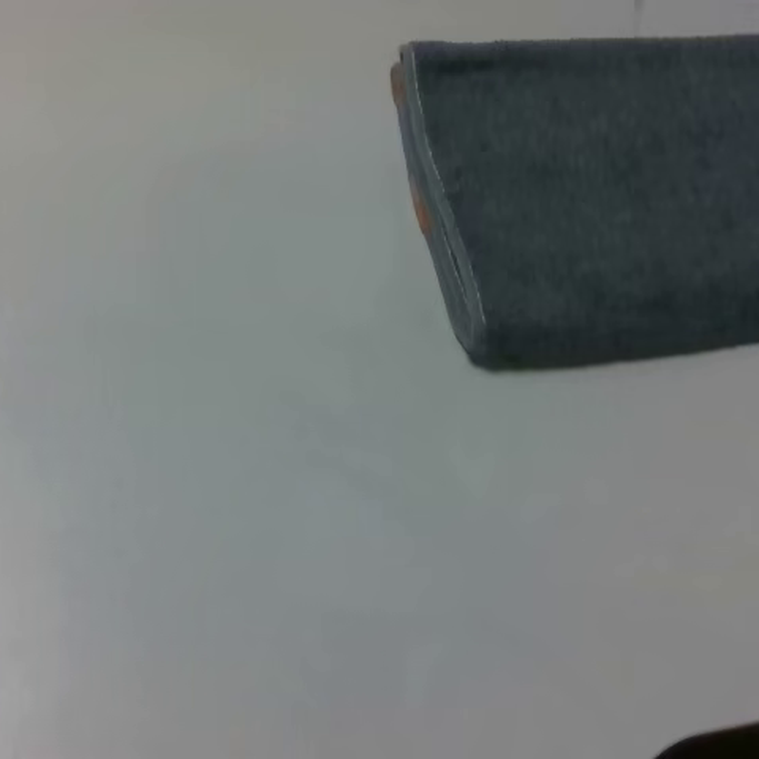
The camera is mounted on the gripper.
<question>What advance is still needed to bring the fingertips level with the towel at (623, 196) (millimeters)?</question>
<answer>315</answer>
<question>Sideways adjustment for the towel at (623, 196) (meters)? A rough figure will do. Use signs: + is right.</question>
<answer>0.12</answer>
